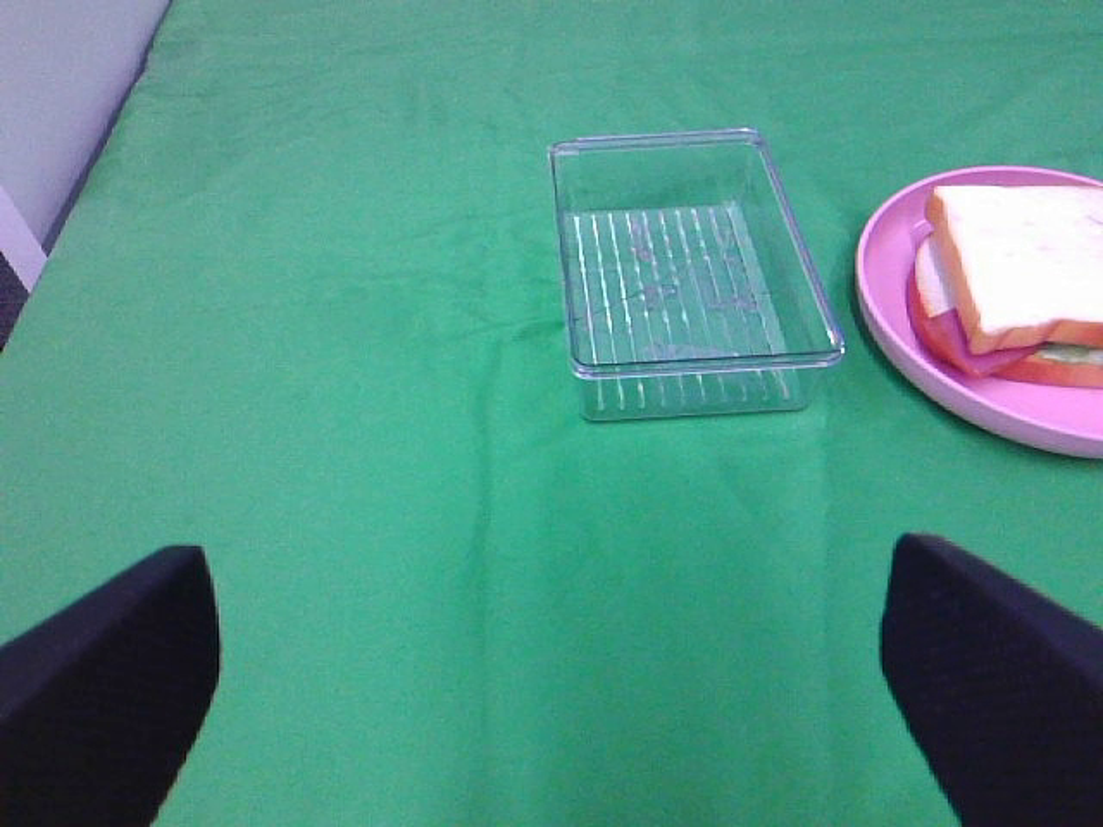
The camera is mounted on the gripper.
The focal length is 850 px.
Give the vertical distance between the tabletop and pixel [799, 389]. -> About 18 mm
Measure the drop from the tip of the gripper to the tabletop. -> About 246 mm
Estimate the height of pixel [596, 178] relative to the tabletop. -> About 25 mm
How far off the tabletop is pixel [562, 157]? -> About 42 mm
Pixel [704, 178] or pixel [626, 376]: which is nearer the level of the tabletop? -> Pixel [704, 178]
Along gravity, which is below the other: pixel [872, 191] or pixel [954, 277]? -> Pixel [872, 191]
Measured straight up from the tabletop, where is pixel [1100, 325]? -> About 45 mm
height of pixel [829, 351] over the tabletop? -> About 47 mm
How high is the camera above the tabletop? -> About 358 mm
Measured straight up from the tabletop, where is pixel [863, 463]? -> About 0 mm
